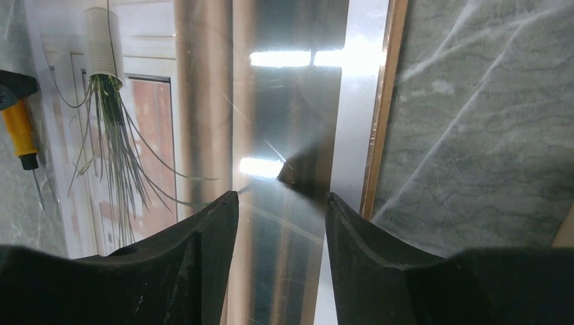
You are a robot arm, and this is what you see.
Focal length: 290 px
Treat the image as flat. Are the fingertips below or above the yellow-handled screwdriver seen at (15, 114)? The fingertips appear below the yellow-handled screwdriver seen at (15, 114) in the image.
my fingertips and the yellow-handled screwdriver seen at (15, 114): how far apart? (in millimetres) The fingertips are 311 millimetres from the yellow-handled screwdriver seen at (15, 114).
